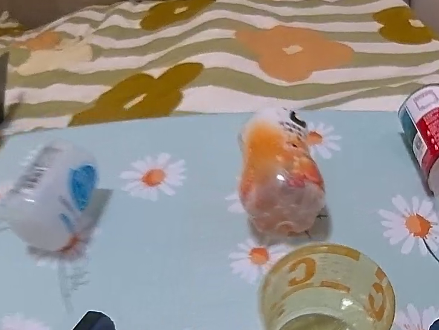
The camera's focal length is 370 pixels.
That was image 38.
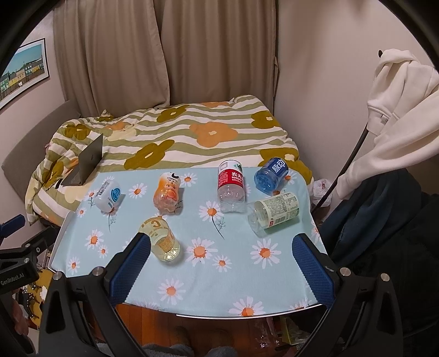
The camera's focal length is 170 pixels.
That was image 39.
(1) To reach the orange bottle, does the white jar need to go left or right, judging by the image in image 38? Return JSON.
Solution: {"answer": "right"}
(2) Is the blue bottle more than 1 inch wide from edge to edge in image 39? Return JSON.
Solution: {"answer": true}
